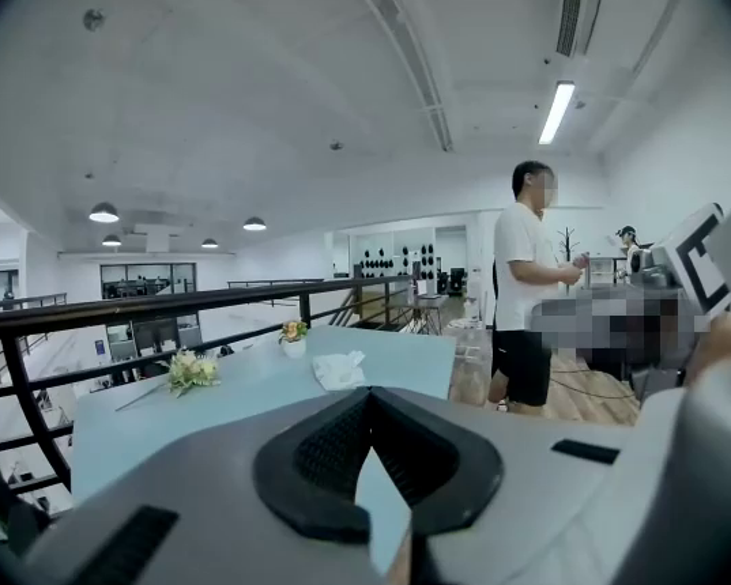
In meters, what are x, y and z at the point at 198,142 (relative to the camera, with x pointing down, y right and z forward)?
(-2.508, -2.841, 2.380)

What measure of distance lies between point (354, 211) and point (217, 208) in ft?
12.56

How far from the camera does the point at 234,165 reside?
325.3cm

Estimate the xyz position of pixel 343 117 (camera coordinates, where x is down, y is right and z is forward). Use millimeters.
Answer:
(-2650, -332, 2510)

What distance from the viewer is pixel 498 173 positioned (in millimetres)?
2849

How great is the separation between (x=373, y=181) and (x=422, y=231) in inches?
72.66

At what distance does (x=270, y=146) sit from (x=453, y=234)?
184.83 inches

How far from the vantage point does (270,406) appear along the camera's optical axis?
1.409 ft

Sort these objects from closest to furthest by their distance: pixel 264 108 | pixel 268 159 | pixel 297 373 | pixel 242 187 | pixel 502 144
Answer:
pixel 297 373
pixel 264 108
pixel 502 144
pixel 268 159
pixel 242 187

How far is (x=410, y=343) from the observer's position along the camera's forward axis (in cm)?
88.2

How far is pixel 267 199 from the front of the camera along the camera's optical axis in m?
4.75

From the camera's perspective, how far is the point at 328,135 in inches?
113.76

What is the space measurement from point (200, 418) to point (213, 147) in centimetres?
429.2

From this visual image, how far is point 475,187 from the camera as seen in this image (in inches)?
120.47

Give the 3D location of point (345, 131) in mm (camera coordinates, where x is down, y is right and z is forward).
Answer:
(-2646, -337, 2814)

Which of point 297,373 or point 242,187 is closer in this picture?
point 297,373

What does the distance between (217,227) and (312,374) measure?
6701mm

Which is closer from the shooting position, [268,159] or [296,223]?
[268,159]

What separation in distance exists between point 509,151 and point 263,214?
5770mm

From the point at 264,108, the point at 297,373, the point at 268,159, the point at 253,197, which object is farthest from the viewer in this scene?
the point at 253,197

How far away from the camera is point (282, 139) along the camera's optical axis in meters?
2.84

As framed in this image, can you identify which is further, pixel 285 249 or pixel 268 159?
pixel 285 249

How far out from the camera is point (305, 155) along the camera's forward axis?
11.181 ft
